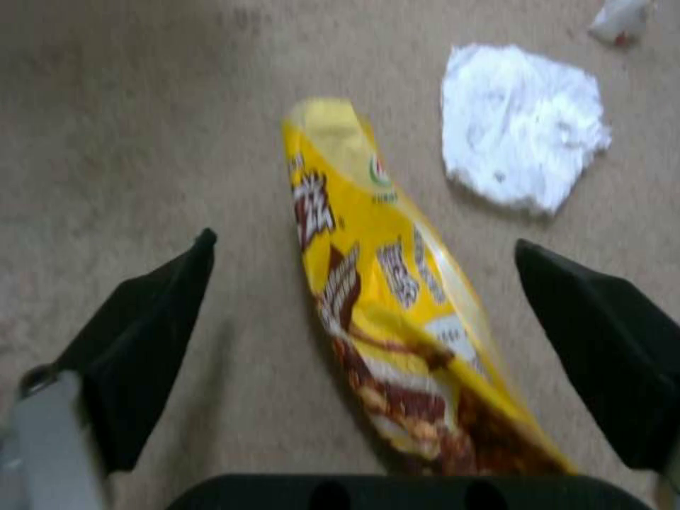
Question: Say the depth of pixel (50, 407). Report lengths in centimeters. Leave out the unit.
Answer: 6.0

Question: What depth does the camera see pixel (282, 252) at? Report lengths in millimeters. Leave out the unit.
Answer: 165

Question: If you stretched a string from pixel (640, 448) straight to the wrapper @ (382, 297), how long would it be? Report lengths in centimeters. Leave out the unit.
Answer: 7.4

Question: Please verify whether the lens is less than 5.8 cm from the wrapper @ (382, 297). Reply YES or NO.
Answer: NO

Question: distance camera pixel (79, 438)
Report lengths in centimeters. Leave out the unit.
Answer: 5.8

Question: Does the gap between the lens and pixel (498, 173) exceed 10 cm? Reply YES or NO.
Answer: YES

